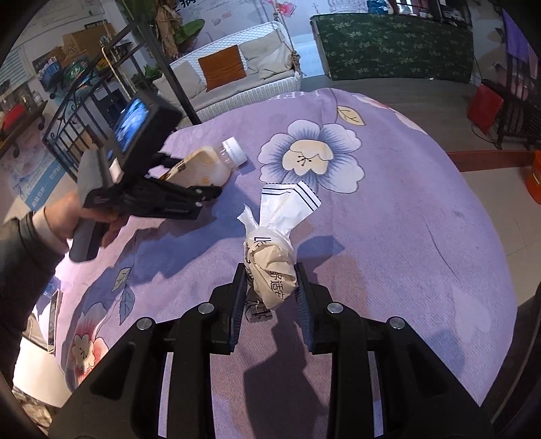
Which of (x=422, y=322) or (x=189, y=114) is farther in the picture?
(x=189, y=114)

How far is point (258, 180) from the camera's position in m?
0.253

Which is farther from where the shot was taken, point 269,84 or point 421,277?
point 269,84

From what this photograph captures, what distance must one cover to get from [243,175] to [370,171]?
0.156 m

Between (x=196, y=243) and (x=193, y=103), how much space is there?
5.108ft

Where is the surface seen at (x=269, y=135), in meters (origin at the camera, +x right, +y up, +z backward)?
(-0.004, 0.124, -0.293)

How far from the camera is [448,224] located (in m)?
0.128

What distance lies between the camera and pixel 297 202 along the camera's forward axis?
0.136 m

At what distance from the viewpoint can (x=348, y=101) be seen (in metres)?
0.270

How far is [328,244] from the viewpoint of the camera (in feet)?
0.568

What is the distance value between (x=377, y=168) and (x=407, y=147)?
0.052 metres

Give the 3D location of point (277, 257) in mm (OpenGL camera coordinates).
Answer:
(3, -20, -111)

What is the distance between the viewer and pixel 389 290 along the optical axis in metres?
0.126

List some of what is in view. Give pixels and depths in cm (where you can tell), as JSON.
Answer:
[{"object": "crumpled white paper wrapper", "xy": [274, 267], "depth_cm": 10.8}, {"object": "cloth", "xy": [389, 209], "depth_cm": 16.6}, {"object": "bottle", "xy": [206, 167], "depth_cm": 23.2}, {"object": "white wicker sofa", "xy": [243, 81], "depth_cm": 123.0}, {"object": "green patterned panel", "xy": [396, 51]}]

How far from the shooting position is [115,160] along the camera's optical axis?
114 millimetres

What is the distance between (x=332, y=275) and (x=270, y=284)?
0.067m

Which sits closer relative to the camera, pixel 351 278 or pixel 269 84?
pixel 351 278

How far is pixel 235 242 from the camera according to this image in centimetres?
21.1
